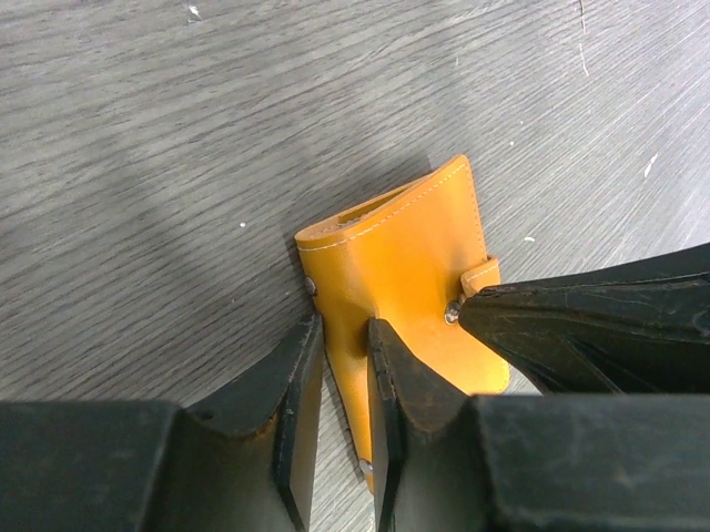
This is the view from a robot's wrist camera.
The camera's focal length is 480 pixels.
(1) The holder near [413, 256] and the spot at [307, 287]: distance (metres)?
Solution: 0.035
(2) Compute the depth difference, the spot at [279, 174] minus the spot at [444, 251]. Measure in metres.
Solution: -0.029
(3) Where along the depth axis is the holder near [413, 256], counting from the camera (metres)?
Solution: 0.153
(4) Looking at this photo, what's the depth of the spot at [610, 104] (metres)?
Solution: 0.277
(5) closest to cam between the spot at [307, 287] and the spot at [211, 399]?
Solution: spot at [211, 399]
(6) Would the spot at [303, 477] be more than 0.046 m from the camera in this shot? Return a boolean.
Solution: True
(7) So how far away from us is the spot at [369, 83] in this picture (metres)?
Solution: 0.152
